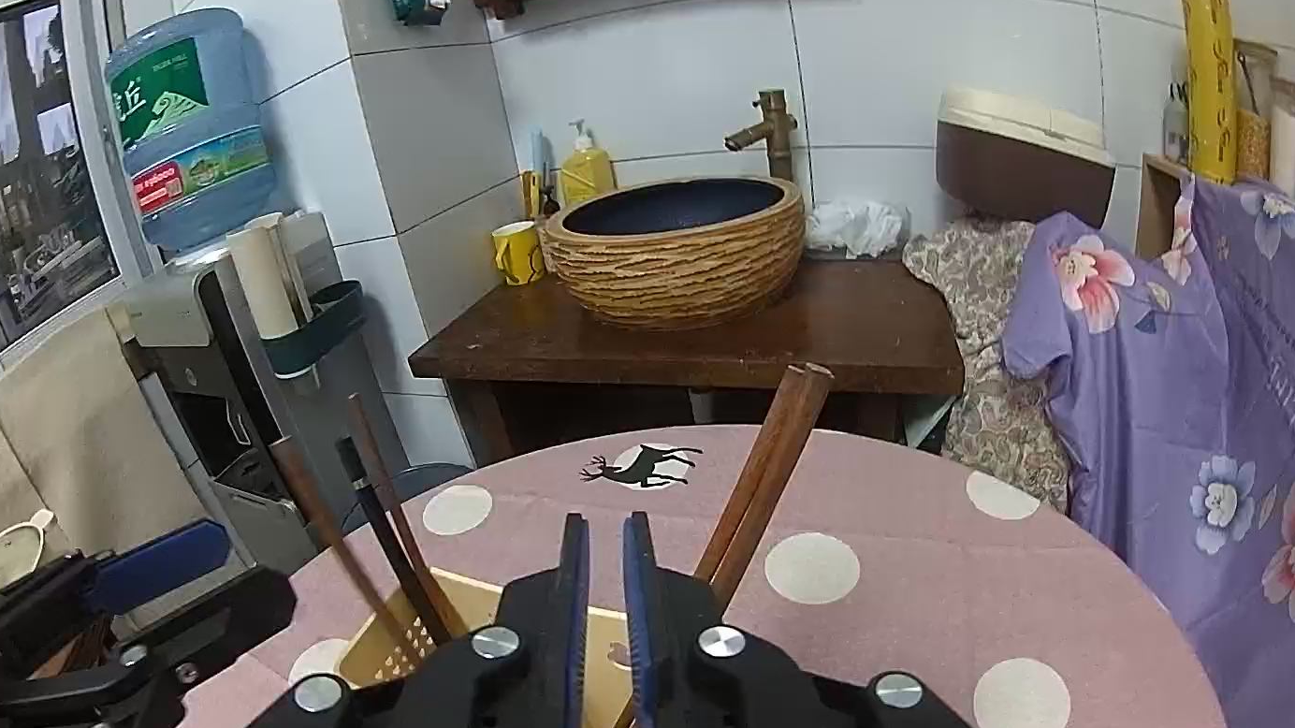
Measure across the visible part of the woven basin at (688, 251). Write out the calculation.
Actual size ≈ 34.3 cm
Edges: (552, 267), (802, 242)
Size in the image = √((802 - 552)² + (267 - 242)²) = 251 px
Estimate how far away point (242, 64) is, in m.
0.700
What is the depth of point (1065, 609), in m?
0.283
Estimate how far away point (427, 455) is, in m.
1.097
